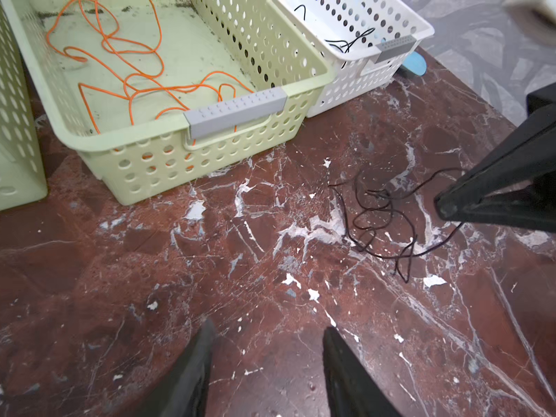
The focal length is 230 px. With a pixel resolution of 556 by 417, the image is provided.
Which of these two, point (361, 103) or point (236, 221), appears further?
point (361, 103)

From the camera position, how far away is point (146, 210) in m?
0.195

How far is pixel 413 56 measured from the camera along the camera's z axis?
42.6cm

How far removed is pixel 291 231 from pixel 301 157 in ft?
0.294

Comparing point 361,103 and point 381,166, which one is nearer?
point 381,166

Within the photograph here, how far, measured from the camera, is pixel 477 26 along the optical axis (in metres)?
0.481

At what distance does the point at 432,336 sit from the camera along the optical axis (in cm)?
21.8

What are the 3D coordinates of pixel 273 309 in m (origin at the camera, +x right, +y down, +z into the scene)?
(-0.004, 0.076, 0.189)

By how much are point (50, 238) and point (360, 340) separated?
0.834 ft

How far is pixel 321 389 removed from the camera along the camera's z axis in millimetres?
174

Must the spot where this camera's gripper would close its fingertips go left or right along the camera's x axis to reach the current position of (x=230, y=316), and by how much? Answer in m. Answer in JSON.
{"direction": "left", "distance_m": 0.032}

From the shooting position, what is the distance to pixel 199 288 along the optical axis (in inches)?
7.11

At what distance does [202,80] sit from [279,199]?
152 mm

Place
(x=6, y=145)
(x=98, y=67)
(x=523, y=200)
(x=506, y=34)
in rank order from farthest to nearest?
(x=506, y=34) > (x=98, y=67) > (x=523, y=200) > (x=6, y=145)

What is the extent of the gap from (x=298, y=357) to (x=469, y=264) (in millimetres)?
219

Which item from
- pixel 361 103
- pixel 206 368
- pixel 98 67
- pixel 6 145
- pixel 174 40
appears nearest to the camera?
pixel 206 368

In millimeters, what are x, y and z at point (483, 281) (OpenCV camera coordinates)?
(221, 73, 263)

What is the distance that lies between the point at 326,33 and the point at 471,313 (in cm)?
43.2

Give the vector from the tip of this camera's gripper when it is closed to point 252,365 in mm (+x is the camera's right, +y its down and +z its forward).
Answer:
(-14, 55, 74)

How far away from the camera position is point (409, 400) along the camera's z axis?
0.188 m

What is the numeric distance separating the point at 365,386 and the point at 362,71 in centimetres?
29.9

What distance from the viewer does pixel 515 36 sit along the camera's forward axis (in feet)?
1.485

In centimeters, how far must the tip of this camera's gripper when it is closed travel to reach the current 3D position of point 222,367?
9.4

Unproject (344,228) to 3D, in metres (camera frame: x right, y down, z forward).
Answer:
(0.067, 0.019, 0.243)

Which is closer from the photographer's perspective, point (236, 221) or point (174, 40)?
point (236, 221)

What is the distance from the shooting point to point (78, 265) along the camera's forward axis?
16.4 centimetres

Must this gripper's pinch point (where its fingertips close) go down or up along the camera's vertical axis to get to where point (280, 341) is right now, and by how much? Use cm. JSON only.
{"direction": "down", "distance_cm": 4.5}
